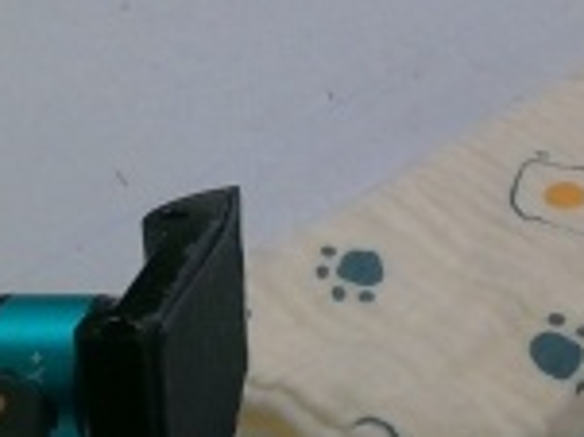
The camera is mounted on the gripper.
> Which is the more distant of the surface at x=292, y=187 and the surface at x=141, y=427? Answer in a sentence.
The surface at x=292, y=187 is farther.
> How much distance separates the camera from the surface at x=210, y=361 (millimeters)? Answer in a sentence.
The camera is 88 mm from the surface at x=210, y=361.
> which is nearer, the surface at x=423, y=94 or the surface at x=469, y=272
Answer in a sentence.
It's the surface at x=469, y=272.
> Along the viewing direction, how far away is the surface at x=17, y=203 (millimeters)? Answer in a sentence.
I'd estimate 212 mm.
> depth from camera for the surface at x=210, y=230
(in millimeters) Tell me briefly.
92 mm from the camera.
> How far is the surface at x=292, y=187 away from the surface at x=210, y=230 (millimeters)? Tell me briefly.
Approximately 129 mm.
